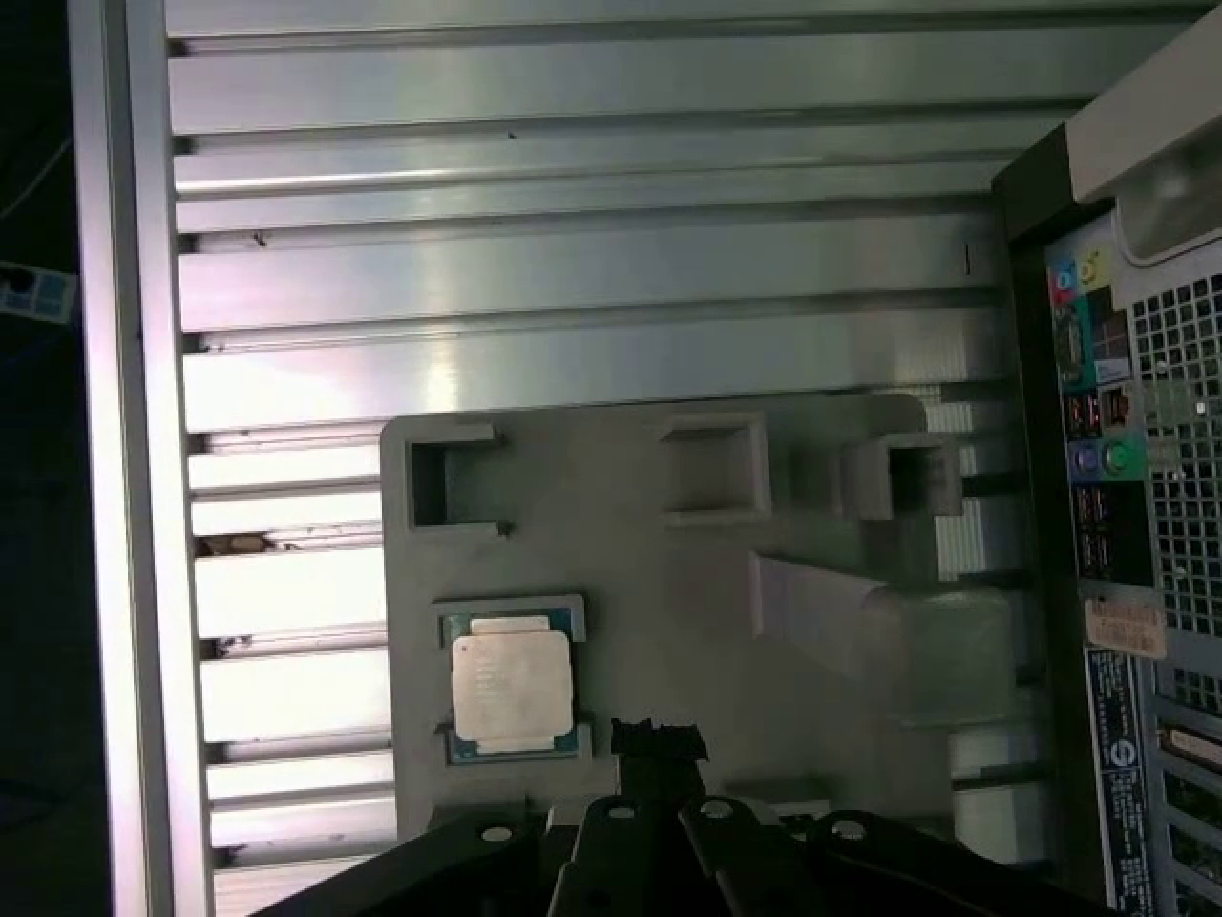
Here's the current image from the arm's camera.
1. What gripper opening do I need for the cpu at (512,688) (inches)?
1.7
2. What depth does the camera see the cpu at (512,688) at (inches)?
10.8
